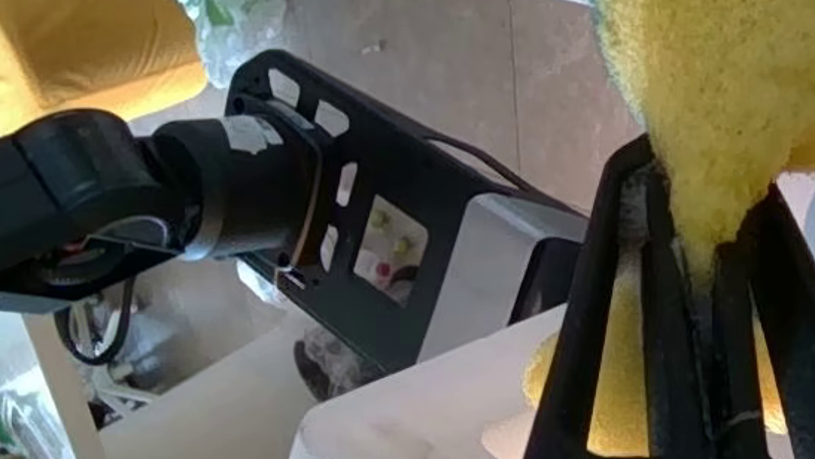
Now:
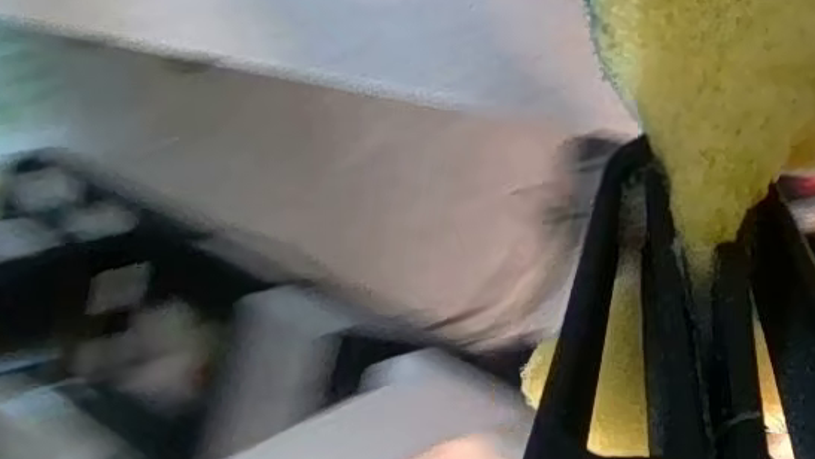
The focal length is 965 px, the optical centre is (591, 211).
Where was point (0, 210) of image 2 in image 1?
[231, 107]
